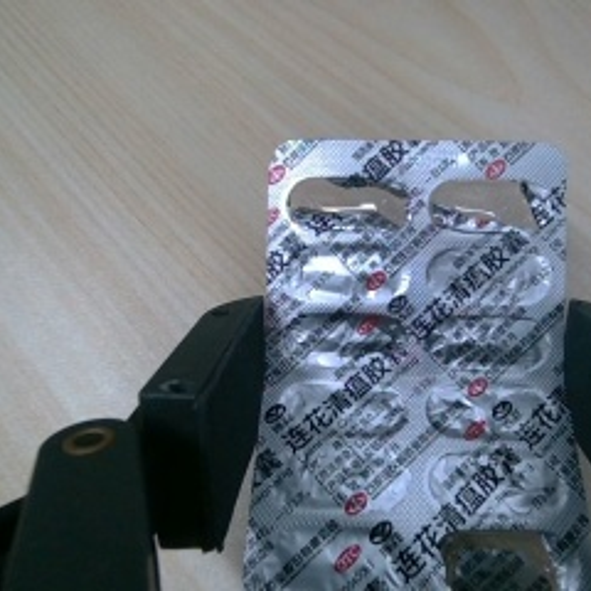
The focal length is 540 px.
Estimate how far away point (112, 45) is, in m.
0.149
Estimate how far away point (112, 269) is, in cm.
12.9
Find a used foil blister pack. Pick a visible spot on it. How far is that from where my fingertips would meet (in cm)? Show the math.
Where the fingertips would meet: at (403, 326), depth ≈ 11.2 cm
Used foil blister pack: at (417, 486), depth ≈ 7.9 cm
Forward = object depth - fingertip depth = 7.9 - 11.2 = -3.3 cm
Right of the fingertips ≈ -0.1 cm
Down from the fingertips ≈ 2.2 cm
Total distance = √(forward² + right² + down²) = √((-3.3)² + (-0.1)² + 2.2²) = 4.0 cm
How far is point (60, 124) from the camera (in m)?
0.141
